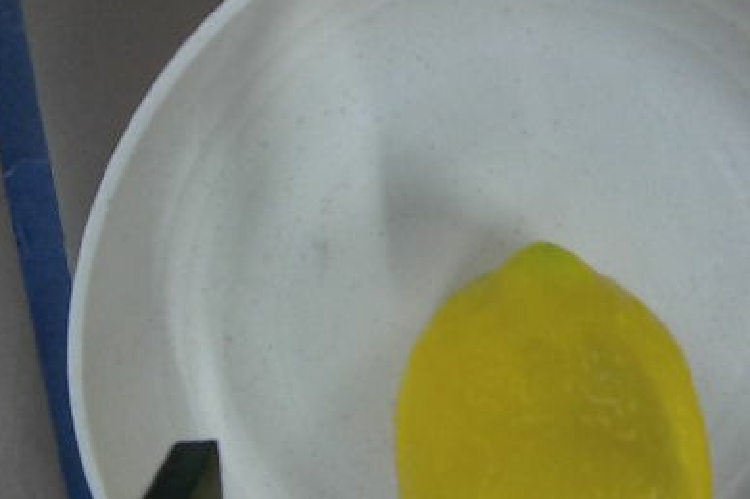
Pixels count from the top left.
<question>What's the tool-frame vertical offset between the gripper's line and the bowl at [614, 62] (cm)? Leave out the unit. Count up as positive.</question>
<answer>6.9</answer>
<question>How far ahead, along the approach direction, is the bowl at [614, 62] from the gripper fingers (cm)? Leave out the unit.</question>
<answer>4.8</answer>
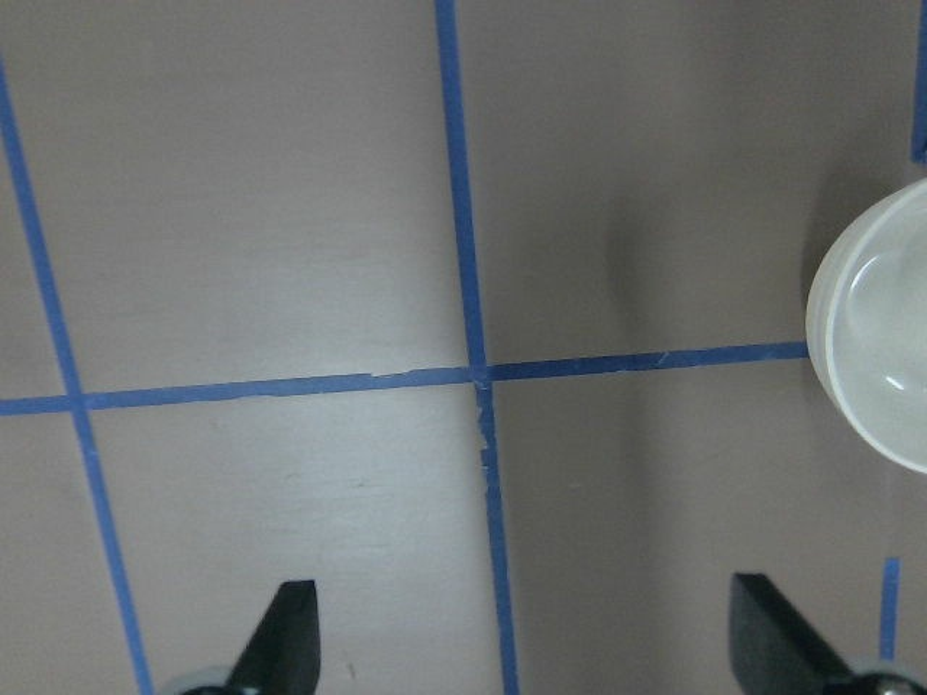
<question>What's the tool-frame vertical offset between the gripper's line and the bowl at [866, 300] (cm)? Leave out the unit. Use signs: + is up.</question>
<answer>6.1</answer>
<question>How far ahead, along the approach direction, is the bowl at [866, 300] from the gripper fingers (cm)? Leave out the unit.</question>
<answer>21.9</answer>
